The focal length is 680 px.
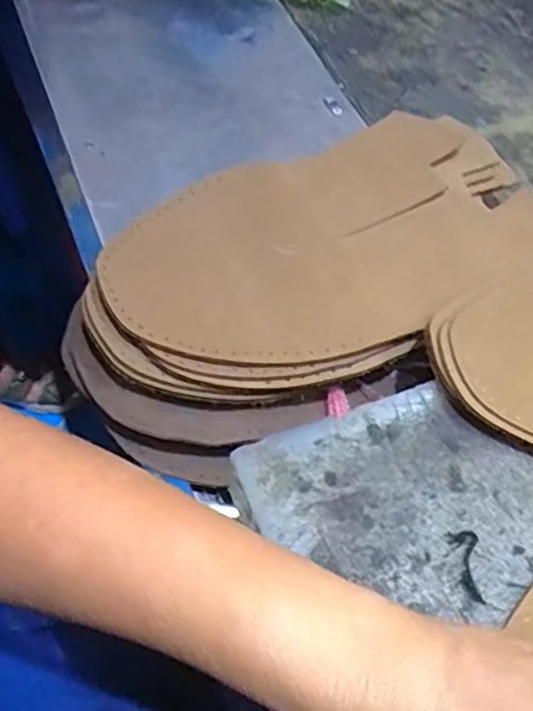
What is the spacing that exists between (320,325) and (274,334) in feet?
0.084

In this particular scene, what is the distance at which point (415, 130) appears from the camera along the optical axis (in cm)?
47.0

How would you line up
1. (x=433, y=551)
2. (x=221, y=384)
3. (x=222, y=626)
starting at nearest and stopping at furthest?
1. (x=222, y=626)
2. (x=433, y=551)
3. (x=221, y=384)

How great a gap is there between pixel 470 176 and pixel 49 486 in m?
0.350

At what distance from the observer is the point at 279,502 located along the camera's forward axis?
29.0 centimetres

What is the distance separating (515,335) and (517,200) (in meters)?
0.129

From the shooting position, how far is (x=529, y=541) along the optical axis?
292 mm

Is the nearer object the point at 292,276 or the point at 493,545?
the point at 493,545

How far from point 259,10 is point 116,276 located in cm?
40.4

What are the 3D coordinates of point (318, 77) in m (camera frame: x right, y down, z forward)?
(0.044, -0.238, 0.584)

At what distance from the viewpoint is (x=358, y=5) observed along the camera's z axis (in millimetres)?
664

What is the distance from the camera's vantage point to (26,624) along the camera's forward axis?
0.411 m

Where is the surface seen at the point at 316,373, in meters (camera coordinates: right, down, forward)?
(0.026, 0.010, 0.352)

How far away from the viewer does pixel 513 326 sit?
0.344 m

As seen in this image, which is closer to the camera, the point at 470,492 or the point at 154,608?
the point at 154,608

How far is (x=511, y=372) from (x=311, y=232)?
0.140 metres

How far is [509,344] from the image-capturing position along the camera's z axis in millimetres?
335

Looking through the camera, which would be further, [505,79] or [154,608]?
[505,79]

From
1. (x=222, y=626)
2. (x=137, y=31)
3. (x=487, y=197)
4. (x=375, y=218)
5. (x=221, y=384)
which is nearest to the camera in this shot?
(x=222, y=626)

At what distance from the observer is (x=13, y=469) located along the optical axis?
0.751 ft

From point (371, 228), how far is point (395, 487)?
0.170 metres

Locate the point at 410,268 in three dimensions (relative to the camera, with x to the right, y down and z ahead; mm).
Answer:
(81, -49, 380)

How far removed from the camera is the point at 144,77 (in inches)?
21.26
